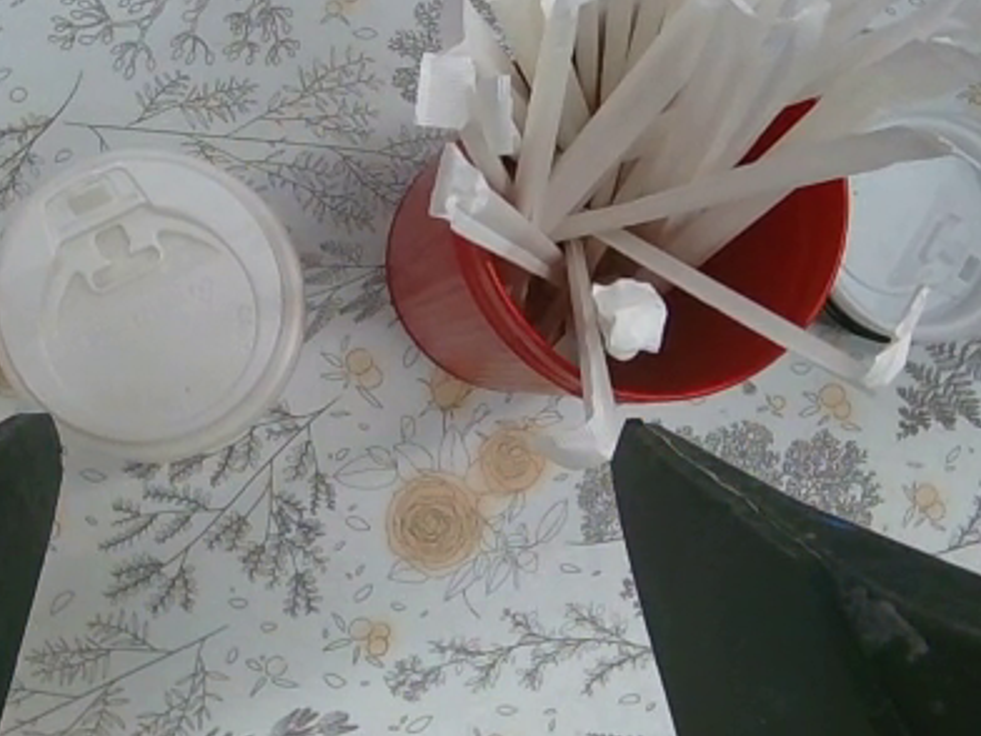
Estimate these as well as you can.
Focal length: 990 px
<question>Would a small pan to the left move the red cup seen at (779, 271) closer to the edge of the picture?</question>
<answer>yes</answer>
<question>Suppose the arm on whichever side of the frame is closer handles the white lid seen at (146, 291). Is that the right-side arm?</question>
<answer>no</answer>
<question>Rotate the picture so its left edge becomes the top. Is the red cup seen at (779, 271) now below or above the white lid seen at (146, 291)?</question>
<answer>below</answer>
